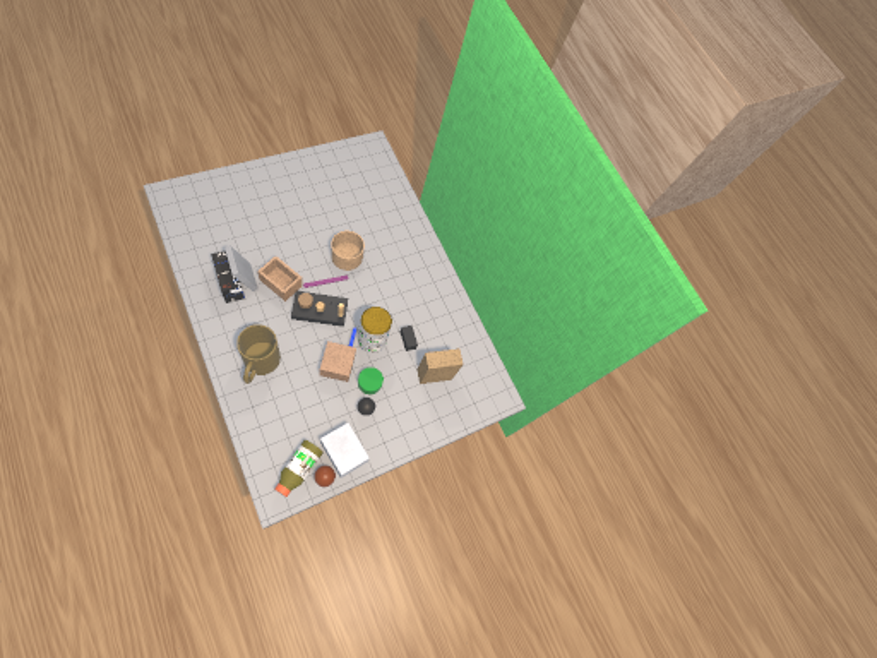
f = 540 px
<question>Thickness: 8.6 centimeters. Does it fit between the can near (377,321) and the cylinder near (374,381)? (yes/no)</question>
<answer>no</answer>
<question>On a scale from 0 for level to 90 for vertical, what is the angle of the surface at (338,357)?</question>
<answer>0 deg</answer>
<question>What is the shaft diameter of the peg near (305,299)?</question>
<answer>3.2 centimeters</answer>
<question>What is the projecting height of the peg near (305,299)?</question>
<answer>1.6 centimeters</answer>
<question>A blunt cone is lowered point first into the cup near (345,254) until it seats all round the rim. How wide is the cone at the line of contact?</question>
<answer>7.2 centimeters</answer>
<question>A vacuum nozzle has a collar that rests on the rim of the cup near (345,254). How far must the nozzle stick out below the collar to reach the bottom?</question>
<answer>4.9 centimeters</answer>
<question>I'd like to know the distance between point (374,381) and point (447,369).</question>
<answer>16.5 centimeters</answer>
